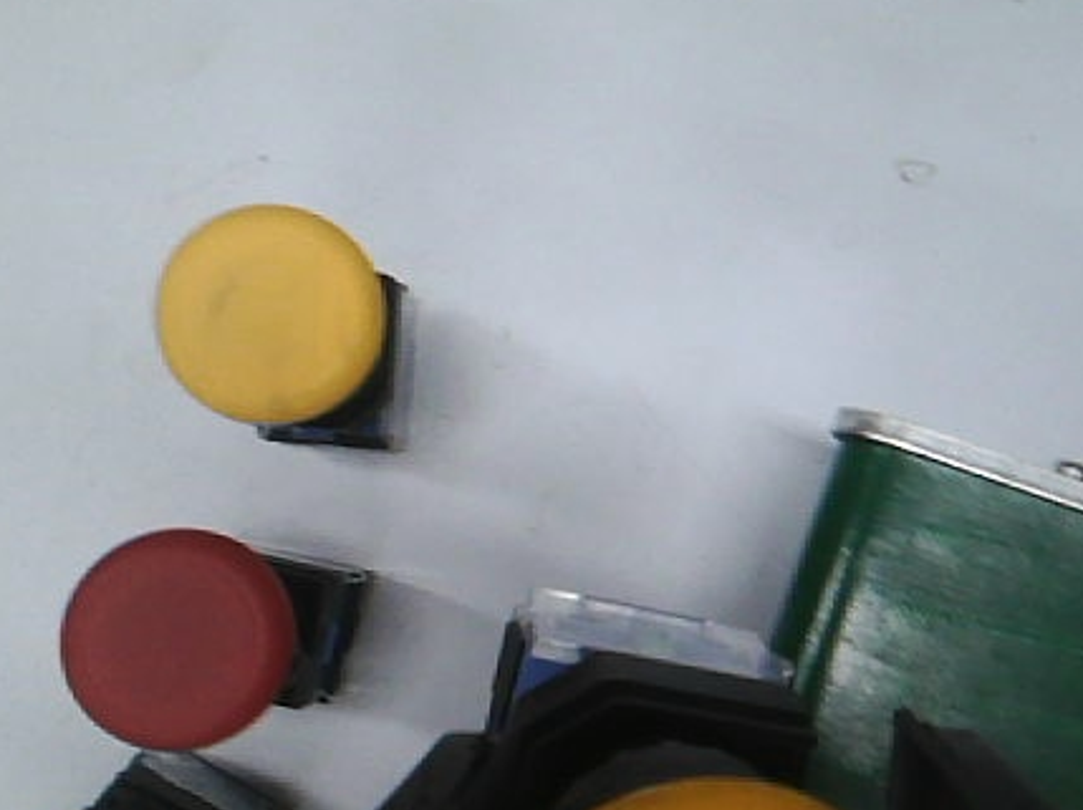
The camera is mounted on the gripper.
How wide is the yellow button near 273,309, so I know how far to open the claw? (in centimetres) 3.7
